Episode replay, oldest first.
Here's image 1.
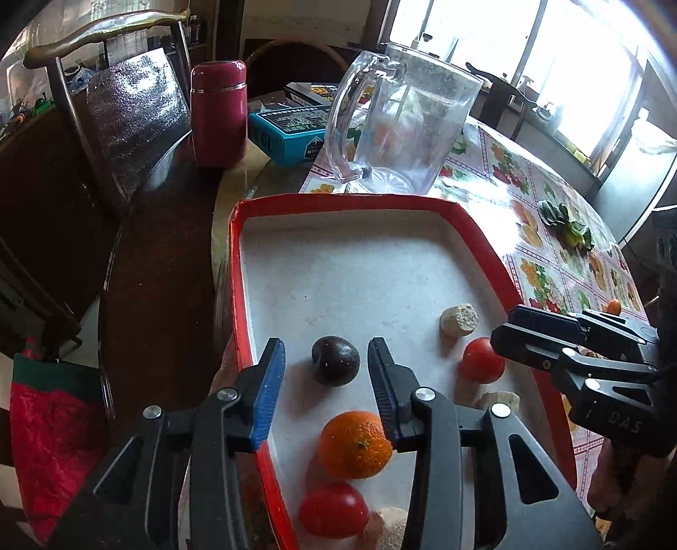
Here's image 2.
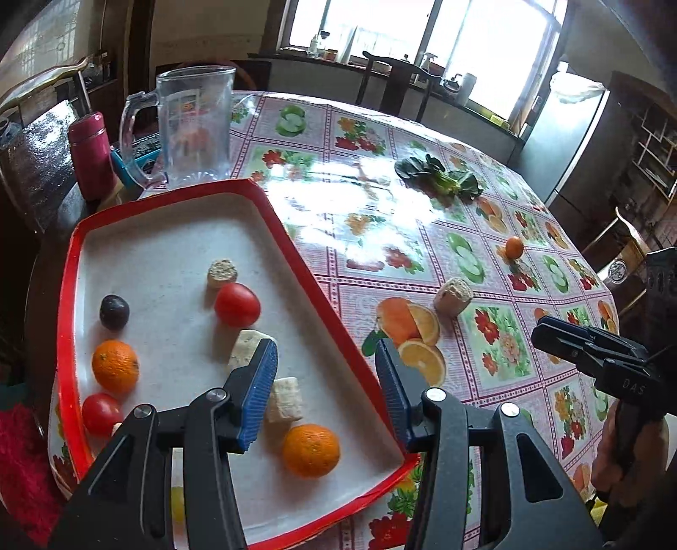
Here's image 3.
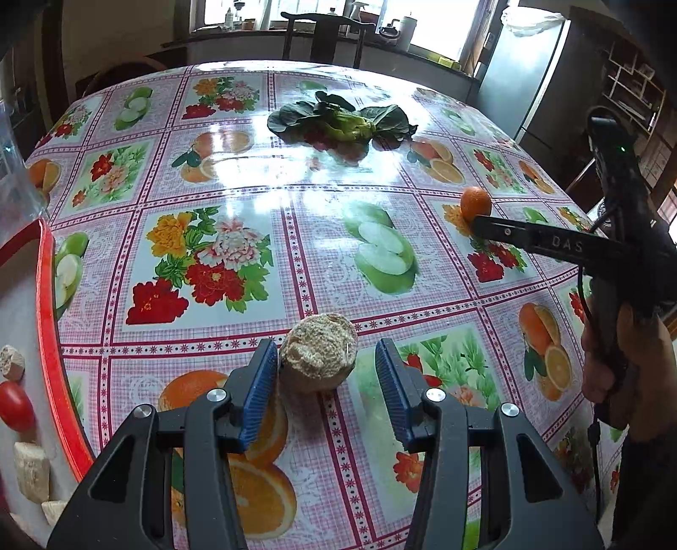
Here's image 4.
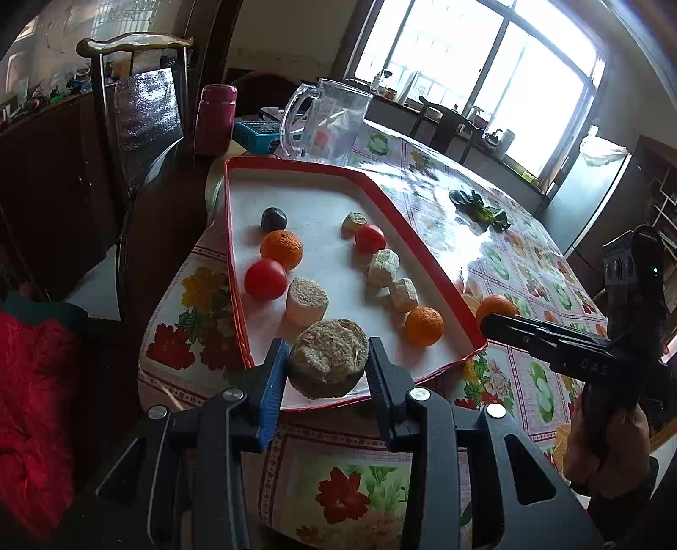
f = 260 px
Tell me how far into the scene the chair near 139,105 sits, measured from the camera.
37.8 centimeters.
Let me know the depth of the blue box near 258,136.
36.0 centimeters.
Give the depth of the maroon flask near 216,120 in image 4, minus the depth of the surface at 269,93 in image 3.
9.0 centimeters.
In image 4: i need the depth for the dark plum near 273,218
24.4 centimeters.
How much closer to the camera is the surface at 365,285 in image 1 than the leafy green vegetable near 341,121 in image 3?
5.8 centimeters.
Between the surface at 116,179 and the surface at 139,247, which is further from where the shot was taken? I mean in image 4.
The surface at 116,179.
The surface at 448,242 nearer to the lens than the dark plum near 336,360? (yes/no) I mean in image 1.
No.
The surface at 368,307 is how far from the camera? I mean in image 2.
22.6 centimeters.
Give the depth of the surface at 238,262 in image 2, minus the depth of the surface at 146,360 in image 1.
7.2 centimeters.
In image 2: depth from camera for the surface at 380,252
27.4 centimeters.
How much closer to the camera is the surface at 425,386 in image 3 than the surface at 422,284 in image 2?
17.6 centimeters.
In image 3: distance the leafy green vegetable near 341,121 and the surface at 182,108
19.5 centimeters.
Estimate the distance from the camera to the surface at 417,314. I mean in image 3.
15.5 centimeters.
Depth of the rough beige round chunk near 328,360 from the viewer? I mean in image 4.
10.3 centimeters.
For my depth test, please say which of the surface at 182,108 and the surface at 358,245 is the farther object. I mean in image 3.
The surface at 182,108.
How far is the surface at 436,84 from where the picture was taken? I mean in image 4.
131.0 centimeters.
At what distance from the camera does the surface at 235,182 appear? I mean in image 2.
25.2 centimeters.
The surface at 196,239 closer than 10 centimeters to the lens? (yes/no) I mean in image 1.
No.
